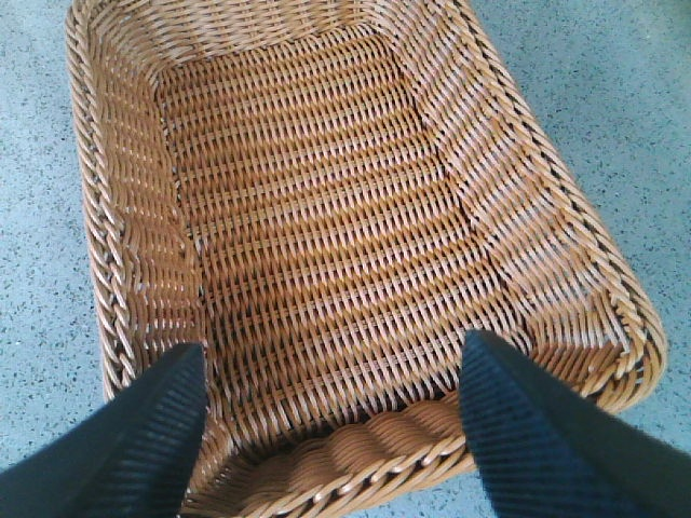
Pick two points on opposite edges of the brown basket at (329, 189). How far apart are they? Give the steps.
True size ≈ 24.6 cm
Edges: (92, 270), (596, 215)
Apparent size = √((596 − 92)² + (270 − 215)²) = 507 px
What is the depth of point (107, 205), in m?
0.266
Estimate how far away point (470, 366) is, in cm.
11.3
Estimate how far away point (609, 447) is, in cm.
7.2
